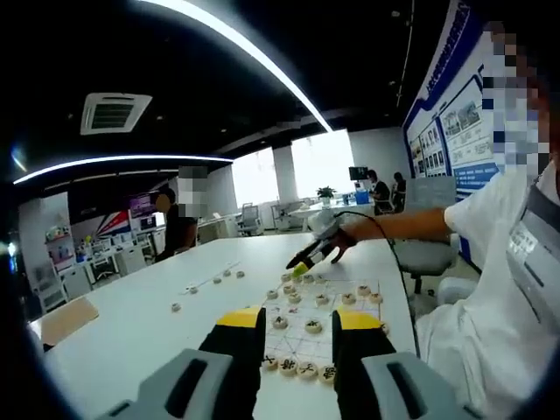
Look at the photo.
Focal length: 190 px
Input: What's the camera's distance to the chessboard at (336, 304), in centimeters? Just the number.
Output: 33.8
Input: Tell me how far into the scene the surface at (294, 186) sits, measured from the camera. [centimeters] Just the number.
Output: 506.6
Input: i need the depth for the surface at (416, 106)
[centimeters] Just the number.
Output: 222.7
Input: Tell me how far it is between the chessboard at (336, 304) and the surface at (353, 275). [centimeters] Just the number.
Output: 13.7
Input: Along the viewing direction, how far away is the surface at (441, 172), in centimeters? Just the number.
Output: 203.5
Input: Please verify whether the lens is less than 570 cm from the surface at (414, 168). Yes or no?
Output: Yes
